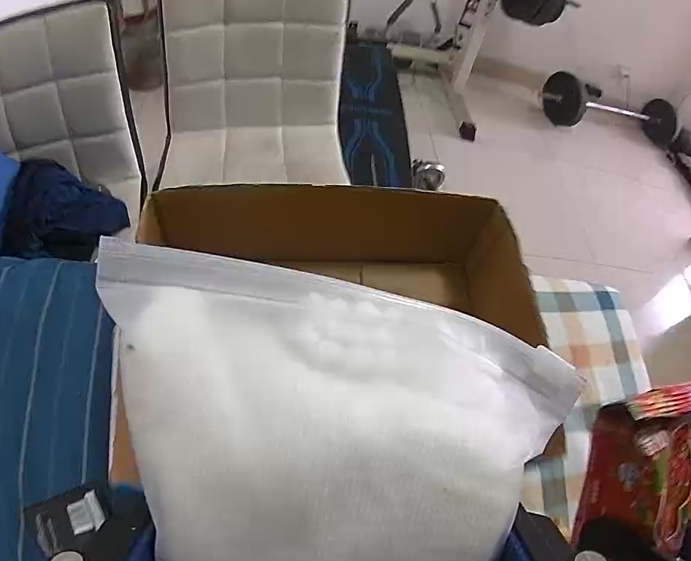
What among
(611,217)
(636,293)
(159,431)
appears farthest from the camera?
(611,217)

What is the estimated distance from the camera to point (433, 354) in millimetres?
94

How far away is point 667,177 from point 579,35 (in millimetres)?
918

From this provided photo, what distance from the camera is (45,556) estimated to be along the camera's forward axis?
0.29 metres

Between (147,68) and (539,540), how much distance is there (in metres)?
2.15

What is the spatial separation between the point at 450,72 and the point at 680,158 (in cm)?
150.9

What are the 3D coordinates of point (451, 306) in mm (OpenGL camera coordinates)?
(113, -26, -488)

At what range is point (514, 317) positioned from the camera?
0.41 metres

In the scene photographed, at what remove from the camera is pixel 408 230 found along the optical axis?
0.46 metres

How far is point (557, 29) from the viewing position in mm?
1939

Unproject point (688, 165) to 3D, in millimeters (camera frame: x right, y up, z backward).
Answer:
(2018, 756, -2151)

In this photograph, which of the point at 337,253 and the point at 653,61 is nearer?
the point at 337,253

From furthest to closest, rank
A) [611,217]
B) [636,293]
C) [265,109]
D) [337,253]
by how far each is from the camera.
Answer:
[611,217]
[636,293]
[265,109]
[337,253]

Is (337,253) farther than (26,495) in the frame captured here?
Yes

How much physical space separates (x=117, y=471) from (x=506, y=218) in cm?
39.2

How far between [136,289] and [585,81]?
2.77 meters

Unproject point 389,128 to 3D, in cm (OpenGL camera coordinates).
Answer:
(15.2, 52.5, -153.8)

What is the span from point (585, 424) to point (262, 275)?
1.550ft

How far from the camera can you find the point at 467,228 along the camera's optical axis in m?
0.47

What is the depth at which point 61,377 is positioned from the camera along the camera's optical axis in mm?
386

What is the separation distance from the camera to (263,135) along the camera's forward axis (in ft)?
3.46

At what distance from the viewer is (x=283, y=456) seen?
0.264 ft

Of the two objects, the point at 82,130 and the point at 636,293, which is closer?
the point at 82,130
